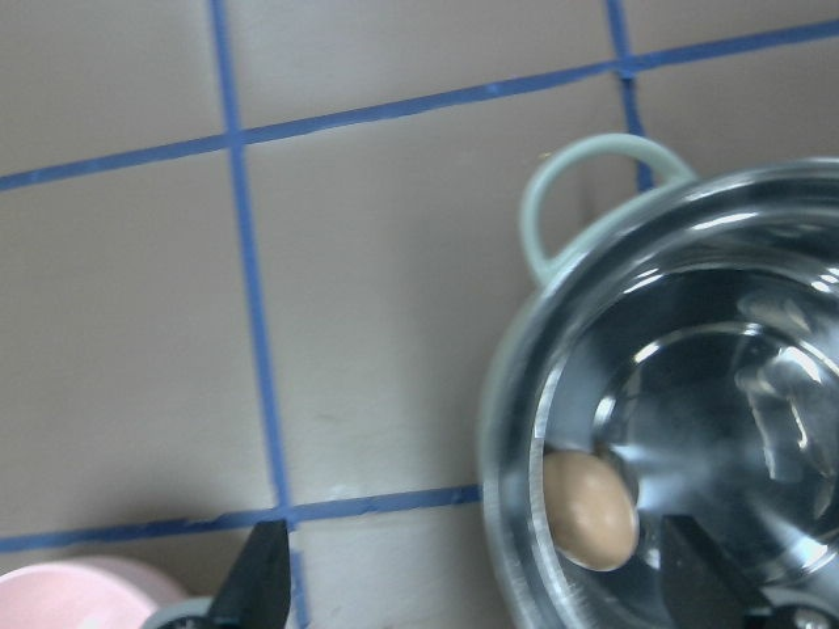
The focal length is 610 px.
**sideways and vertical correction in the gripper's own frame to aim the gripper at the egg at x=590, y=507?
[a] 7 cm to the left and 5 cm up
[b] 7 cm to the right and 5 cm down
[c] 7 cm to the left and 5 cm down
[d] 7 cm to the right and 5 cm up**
b

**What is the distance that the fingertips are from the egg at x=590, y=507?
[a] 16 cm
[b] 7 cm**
a

